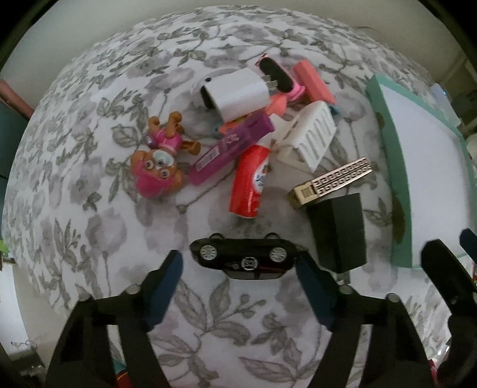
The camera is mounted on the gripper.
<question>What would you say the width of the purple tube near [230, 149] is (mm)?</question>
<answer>18 mm</answer>
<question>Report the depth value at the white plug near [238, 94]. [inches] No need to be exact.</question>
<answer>5 in</answer>
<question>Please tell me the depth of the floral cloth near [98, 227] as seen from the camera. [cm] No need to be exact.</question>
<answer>15 cm</answer>
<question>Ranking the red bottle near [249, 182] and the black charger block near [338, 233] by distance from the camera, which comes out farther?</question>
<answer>the red bottle</answer>
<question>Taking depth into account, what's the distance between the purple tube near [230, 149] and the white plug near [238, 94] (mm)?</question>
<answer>44 mm</answer>
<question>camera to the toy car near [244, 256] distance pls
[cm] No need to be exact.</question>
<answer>11 cm</answer>
